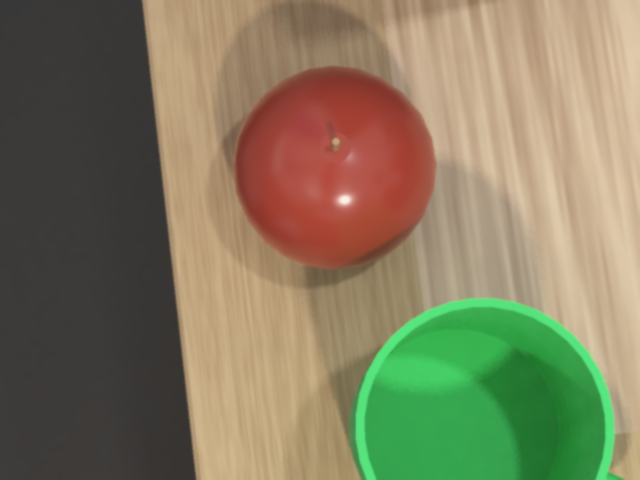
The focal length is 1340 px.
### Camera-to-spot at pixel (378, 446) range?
54.5 cm.

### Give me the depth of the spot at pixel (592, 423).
47.7 cm.

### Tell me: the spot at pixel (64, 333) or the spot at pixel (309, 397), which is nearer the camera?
The spot at pixel (309, 397).

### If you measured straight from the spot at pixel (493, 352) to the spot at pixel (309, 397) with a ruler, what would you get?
7.8 cm.

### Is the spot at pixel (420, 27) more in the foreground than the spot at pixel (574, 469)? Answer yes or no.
No.

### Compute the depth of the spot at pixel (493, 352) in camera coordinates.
55.1 cm.

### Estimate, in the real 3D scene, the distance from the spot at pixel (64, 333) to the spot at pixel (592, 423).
83.0 cm.

